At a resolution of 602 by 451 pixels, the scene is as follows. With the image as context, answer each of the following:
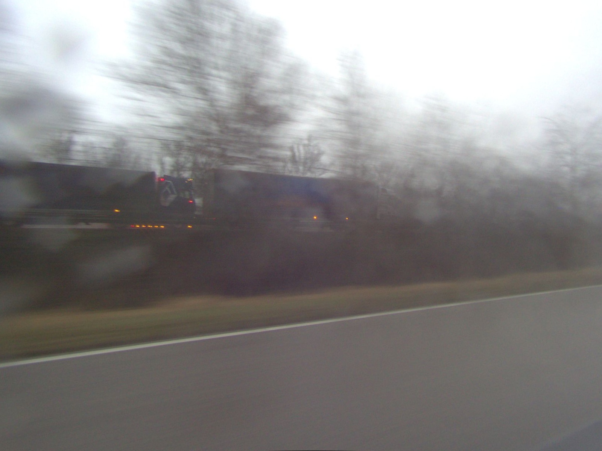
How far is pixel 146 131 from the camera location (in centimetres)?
1253

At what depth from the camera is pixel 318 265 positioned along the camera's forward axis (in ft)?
41.6

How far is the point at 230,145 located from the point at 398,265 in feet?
21.8

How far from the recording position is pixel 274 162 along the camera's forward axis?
11.1 m

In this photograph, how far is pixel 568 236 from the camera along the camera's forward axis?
18100 millimetres

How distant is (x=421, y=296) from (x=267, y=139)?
6.34 meters

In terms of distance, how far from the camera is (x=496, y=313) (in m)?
6.51

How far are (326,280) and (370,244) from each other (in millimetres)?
1914

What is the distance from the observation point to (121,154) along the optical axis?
1132 centimetres

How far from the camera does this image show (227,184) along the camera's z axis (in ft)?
38.3

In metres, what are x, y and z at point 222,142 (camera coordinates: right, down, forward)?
(-2.19, -2.24, 10.51)

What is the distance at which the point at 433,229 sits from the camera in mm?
13774

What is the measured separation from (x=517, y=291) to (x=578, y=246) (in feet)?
41.4

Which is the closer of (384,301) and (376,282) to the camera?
(384,301)

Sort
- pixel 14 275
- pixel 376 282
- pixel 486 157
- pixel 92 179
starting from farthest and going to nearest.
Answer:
pixel 486 157
pixel 376 282
pixel 92 179
pixel 14 275

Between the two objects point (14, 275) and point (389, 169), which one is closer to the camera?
point (14, 275)

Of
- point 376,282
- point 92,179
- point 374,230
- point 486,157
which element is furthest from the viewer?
point 486,157

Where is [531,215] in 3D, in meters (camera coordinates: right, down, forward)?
(10.92, -0.43, 17.14)

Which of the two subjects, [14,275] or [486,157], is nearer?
[14,275]

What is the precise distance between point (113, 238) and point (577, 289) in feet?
41.1

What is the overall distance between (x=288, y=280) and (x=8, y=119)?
8.41 metres

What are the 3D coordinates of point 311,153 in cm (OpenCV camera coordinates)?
(40, -260, 1399)

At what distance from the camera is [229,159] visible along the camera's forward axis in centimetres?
1035
